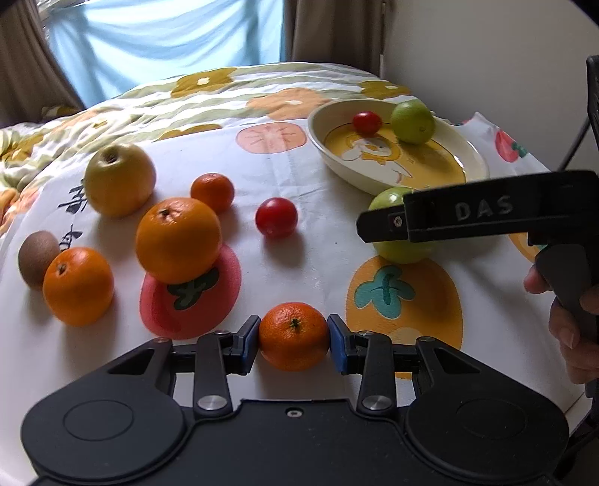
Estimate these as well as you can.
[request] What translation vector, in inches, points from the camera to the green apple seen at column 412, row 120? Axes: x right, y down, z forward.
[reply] 5.3, -6.2, 10.6
